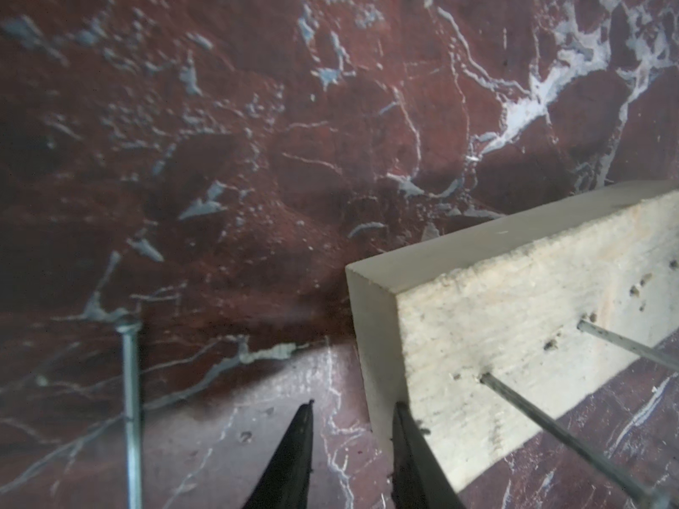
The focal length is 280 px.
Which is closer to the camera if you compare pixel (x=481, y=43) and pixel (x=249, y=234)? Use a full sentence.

Comparing pixel (x=481, y=43) with pixel (x=249, y=234), the nearer to the camera is pixel (x=249, y=234).

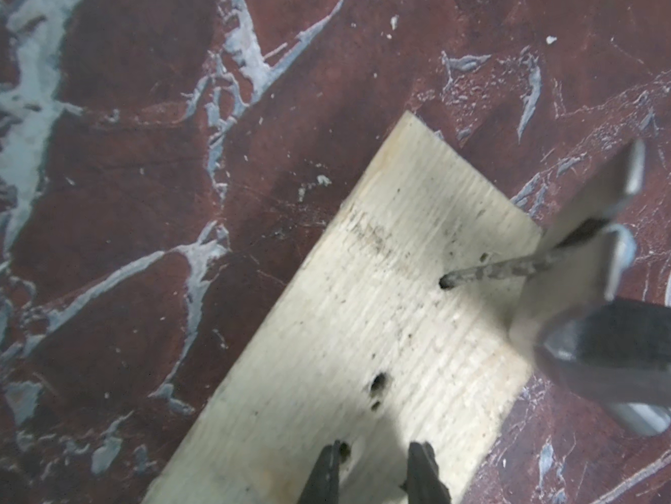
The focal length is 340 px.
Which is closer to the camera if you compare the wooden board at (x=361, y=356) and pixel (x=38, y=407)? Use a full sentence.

Comparing the wooden board at (x=361, y=356) with pixel (x=38, y=407), the nearer to the camera is the wooden board at (x=361, y=356).

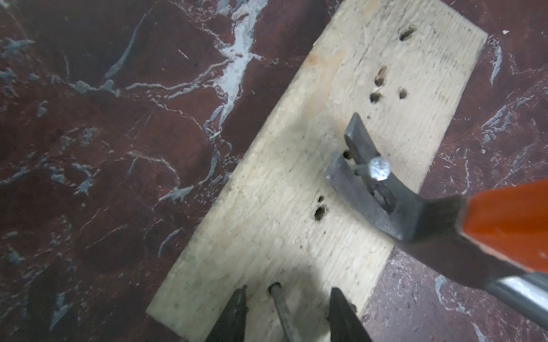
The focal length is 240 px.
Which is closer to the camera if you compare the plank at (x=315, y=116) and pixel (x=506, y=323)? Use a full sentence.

Comparing the plank at (x=315, y=116) with pixel (x=506, y=323), the nearer to the camera is the plank at (x=315, y=116).

